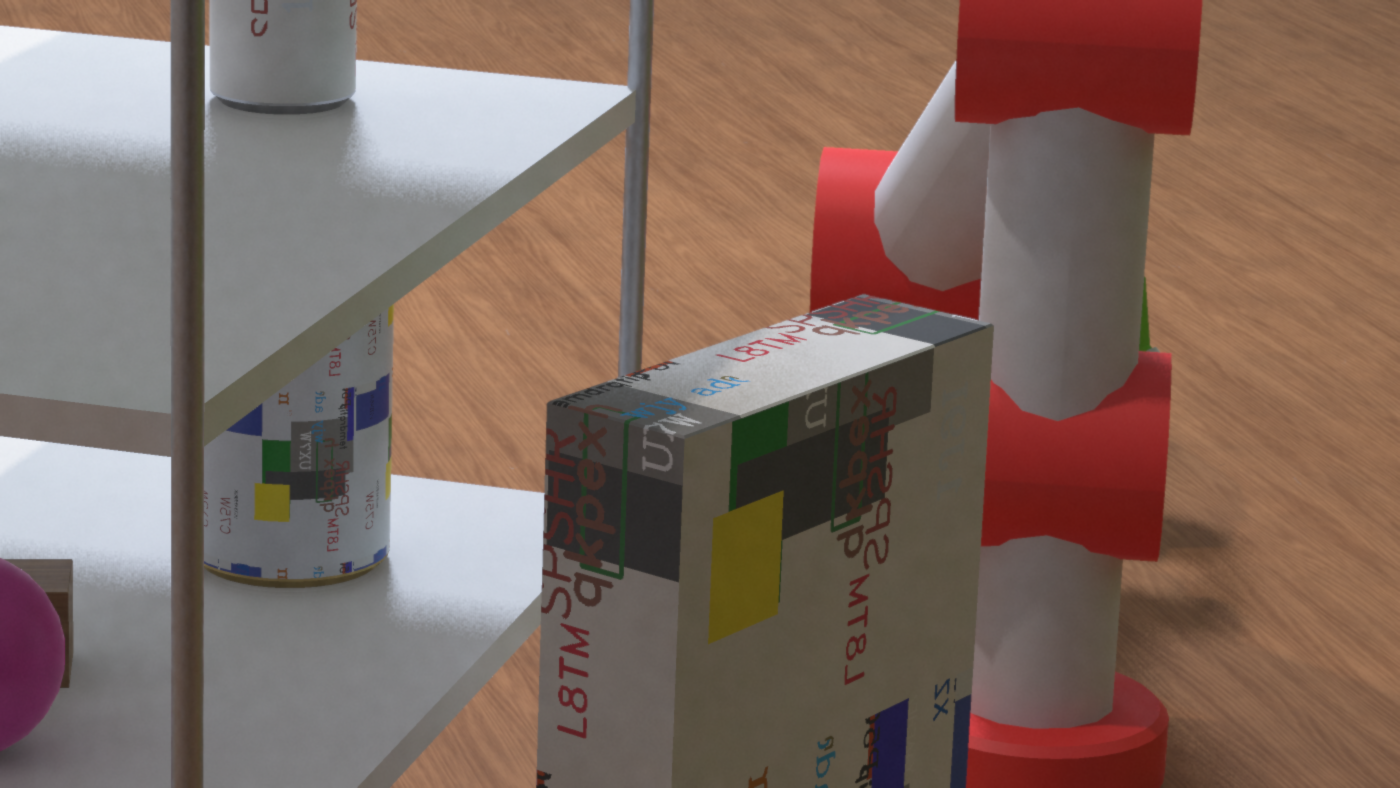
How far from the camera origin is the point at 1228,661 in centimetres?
193.5

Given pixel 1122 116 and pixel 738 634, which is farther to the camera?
pixel 1122 116

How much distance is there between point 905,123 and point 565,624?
5.726 feet

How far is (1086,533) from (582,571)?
1.556ft

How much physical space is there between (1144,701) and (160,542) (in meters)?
0.491

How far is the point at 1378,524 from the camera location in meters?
2.143

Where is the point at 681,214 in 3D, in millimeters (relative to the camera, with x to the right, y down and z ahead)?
(-12, -121, 2721)

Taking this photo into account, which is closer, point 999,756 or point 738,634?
point 738,634

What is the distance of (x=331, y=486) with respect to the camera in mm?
1451

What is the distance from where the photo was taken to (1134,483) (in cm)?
169.9

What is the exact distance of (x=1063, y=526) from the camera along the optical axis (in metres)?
1.713

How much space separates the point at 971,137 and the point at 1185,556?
0.430 meters

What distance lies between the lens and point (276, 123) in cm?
144.2

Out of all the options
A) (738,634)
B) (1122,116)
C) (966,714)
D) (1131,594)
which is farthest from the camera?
(1131,594)

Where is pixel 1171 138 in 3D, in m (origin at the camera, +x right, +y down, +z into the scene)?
(0.349, -0.189, 2.993)

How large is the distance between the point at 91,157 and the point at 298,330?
0.223m

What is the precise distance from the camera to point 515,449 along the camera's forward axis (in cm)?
221.1

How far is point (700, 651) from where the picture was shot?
1281 mm

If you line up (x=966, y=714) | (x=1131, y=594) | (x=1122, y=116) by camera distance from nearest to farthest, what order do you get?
(x=966, y=714)
(x=1122, y=116)
(x=1131, y=594)

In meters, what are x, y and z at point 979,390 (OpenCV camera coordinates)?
(0.096, -0.001, 1.387)

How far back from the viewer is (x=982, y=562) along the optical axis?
1.740 meters

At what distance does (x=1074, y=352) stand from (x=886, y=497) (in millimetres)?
357

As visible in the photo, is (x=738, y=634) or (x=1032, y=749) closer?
(x=738, y=634)
